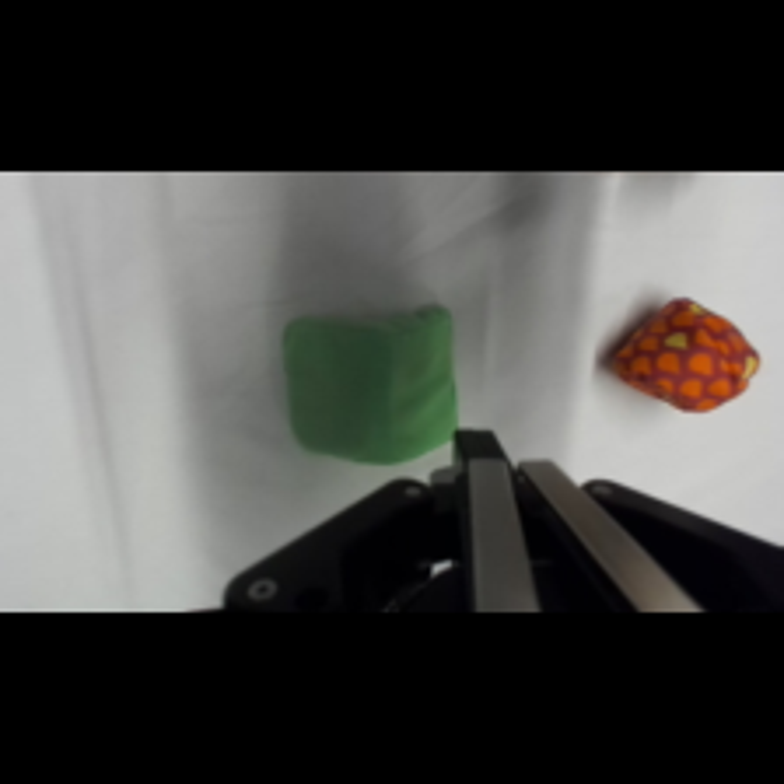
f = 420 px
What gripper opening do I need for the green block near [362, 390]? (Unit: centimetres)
9.5 cm.
